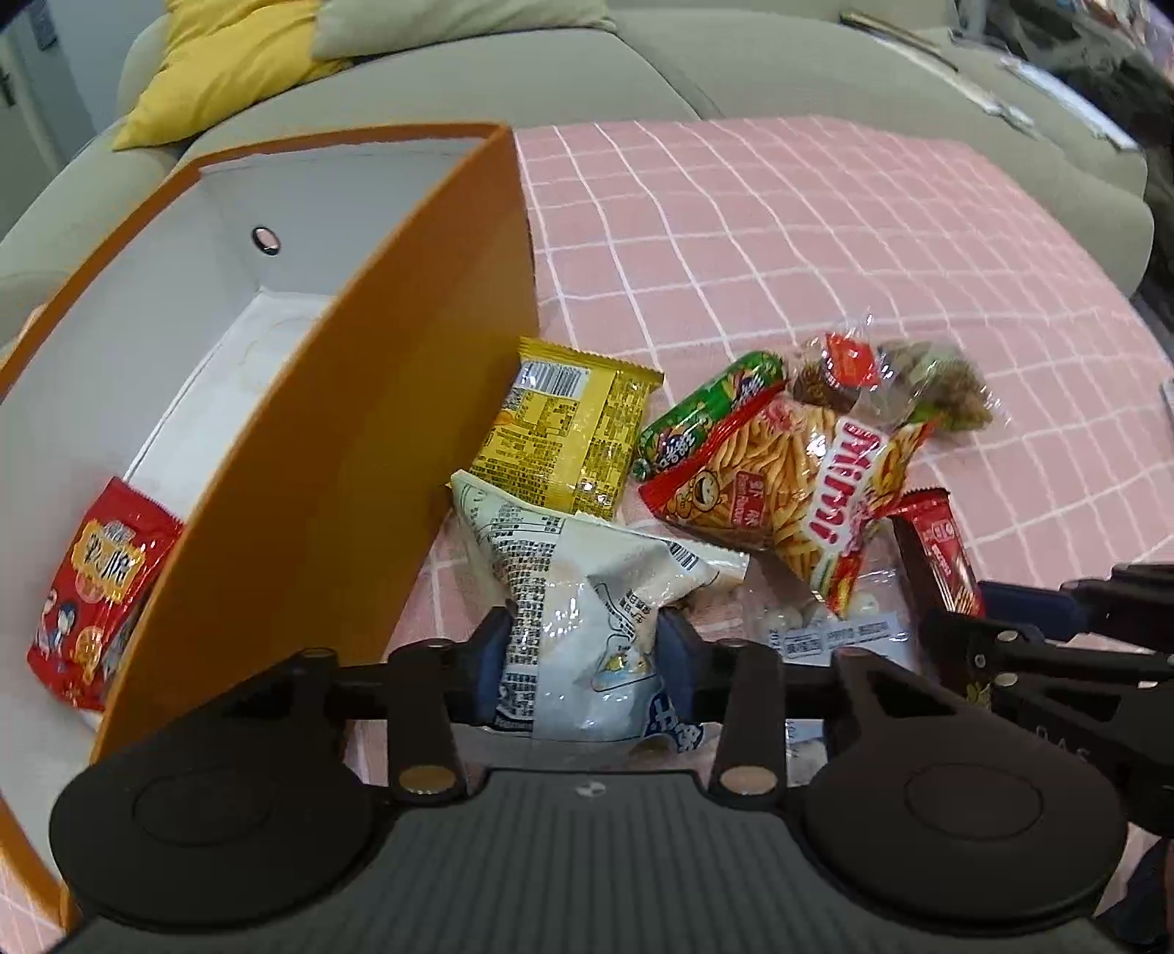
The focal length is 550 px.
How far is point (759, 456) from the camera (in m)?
0.18
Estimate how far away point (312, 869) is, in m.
0.04
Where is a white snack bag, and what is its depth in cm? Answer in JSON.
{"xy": [579, 587], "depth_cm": 13.5}
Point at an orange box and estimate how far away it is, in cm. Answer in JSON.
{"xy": [352, 470], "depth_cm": 14.4}
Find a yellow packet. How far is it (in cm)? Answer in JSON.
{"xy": [569, 425], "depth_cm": 21.7}
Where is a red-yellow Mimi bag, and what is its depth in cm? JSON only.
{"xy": [799, 478], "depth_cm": 16.5}
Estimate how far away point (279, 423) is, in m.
0.11
